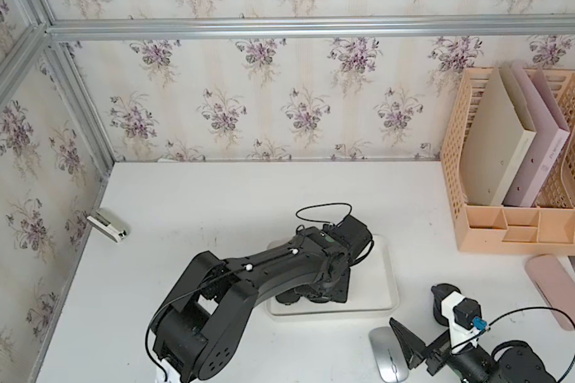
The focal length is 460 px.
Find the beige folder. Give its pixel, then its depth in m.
(496, 138), 1.018 m
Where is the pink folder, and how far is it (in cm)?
(549, 139), 88.2 cm
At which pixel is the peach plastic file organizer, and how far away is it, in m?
(572, 213), 1.015 m
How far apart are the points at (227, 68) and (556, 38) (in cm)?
73.9
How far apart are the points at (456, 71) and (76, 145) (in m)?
0.923
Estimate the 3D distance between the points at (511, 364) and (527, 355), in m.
0.027
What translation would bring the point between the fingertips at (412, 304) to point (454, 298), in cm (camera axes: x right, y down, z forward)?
3.8, -2.9, -10.3
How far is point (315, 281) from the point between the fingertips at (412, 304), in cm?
18.1
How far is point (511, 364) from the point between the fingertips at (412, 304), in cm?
19.2
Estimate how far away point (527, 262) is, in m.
1.024
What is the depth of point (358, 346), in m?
0.913
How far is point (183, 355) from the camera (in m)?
0.546
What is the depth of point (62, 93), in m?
1.050
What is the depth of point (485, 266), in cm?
102.1
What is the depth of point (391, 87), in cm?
112.0
